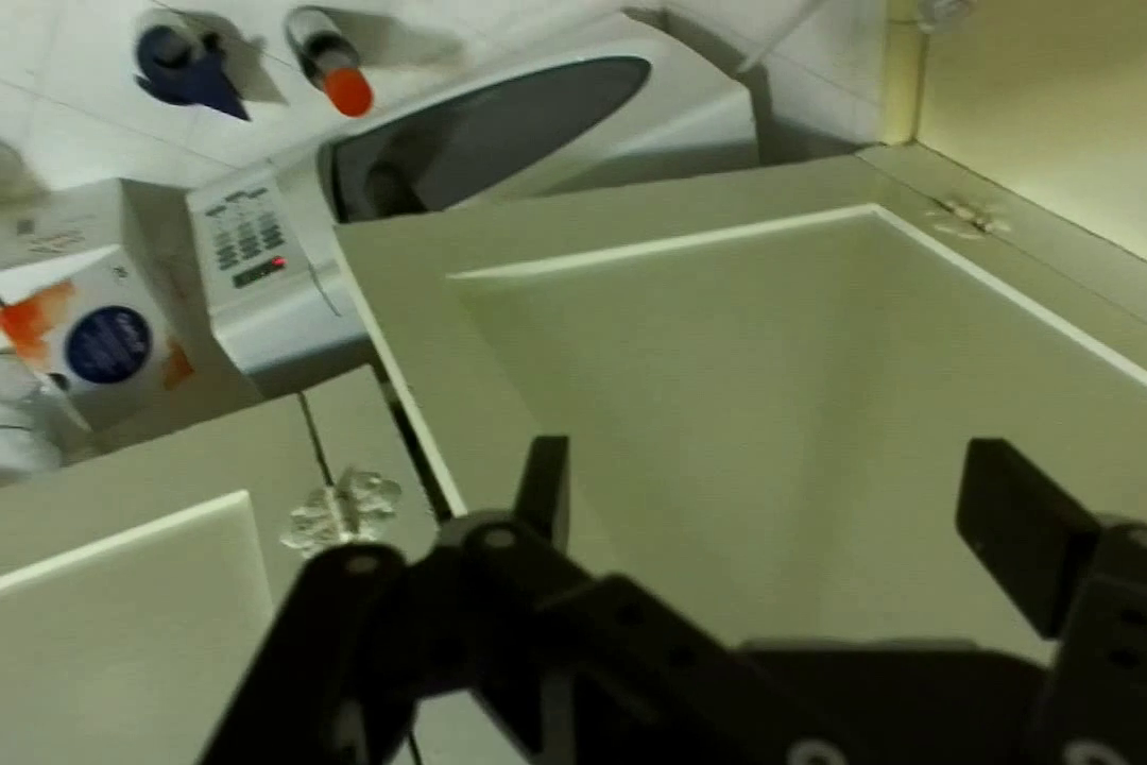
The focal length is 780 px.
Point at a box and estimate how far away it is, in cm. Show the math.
Pixel: (89, 306)
Opposite edges: (33, 201), (137, 410)
Size in the image = sqrt((137 - 33)**2 + (410 - 201)**2) = 233 px
Actual size ~ 19.5 cm
Distance = focal length * actual size / size in the image = 780 * 19.5 / 233 = 65.3 cm
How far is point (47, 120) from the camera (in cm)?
64.1
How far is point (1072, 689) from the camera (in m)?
0.077
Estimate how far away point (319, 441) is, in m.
0.472
